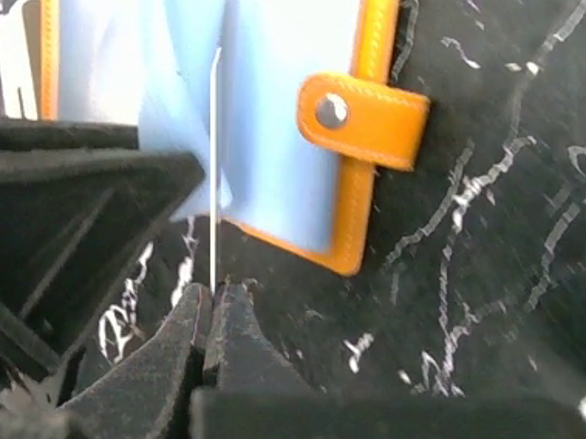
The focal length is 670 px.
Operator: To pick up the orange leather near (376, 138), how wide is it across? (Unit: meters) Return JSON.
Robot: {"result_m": 0.022}
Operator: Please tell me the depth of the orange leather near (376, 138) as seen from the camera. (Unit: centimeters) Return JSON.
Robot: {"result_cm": 19.4}
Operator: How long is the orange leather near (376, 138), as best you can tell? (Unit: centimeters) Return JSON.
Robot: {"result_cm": 3.7}
